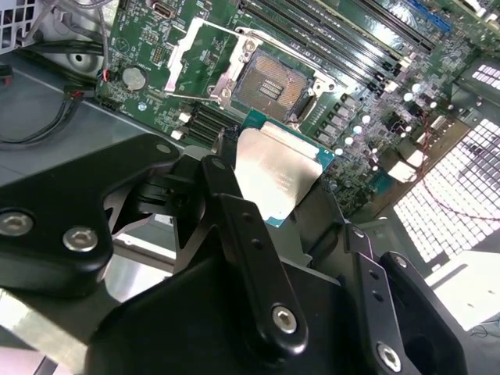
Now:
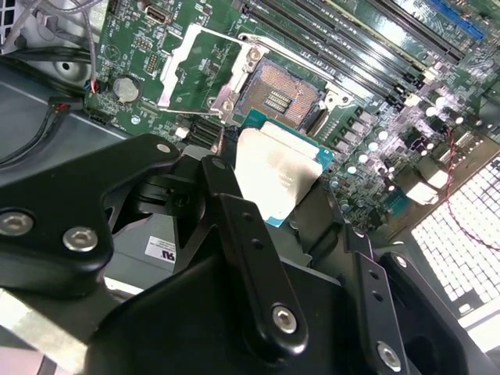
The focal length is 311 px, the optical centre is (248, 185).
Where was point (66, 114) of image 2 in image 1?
[80, 101]
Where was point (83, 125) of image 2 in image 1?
[94, 111]
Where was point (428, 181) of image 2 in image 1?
[407, 160]
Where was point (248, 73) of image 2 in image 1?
[244, 62]
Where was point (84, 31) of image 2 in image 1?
[96, 26]
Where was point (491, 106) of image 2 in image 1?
[462, 92]
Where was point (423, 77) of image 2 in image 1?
[400, 66]
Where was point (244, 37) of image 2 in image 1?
[241, 31]
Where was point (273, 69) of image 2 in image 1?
[267, 59]
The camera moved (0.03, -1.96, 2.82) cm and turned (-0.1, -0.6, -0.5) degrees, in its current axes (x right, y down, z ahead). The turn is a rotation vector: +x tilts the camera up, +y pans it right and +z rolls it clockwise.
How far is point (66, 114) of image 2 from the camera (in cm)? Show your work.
Same point in image 1: (80, 101)
Lens distortion: small
Without the rotation = (80, 101) rotated by (0.1, 0.6, 0.5) degrees = (85, 99)
Parallax in x = 85 - 66 = 19 px
Pixels from centre = 85 - 248 = -163 px
Depth = (focal length × move right - pixels from centre × move ahead) / parallax = (311 × 0.03 - (-163) × 2.82) / 19 = (9.33 - (-459.66)) / 19 = 468.99 / 19 = 24.7 cm
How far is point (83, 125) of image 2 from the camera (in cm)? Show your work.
Same point in image 1: (94, 111)
Lens distortion: small
Without the rotation = (94, 111) rotated by (0.1, 0.6, 0.5) degrees = (99, 109)
Parallax in x = 99 - 83 = 16 px
Pixels from centre = 99 - 248 = -149 px
Depth = (focal length × move right - pixels from centre × move ahead) / parallax = (311 × 0.03 - (-149) × 2.82) / 16 = (9.33 - (-420.18)) / 16 = 429.51 / 16 = 26.8 cm
